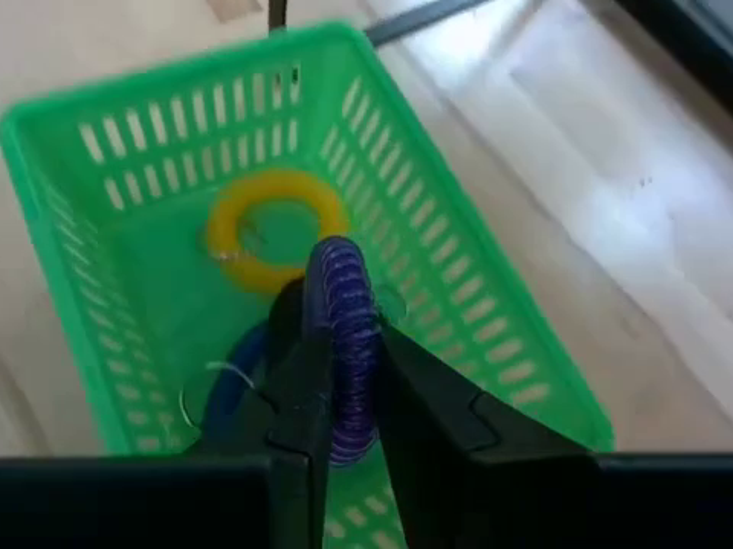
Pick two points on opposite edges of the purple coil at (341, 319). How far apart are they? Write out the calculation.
Actual size ~ 4.7 cm
Endpoints: (326, 240), (366, 452)
Size in pixels = sqrt((366 - 326)**2 + (452 - 240)**2) = 216 px
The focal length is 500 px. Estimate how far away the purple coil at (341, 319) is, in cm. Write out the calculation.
Distance = focal length * actual size / size in pixels = 500 * 4.7 / 216 = 10.9 cm
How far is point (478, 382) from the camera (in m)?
0.160
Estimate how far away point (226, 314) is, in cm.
17.9
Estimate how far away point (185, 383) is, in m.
0.168
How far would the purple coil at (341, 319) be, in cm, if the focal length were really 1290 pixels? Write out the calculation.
Distance = focal length * actual size / size in pixels = 1290 * 4.7 / 216 = 28.1 cm
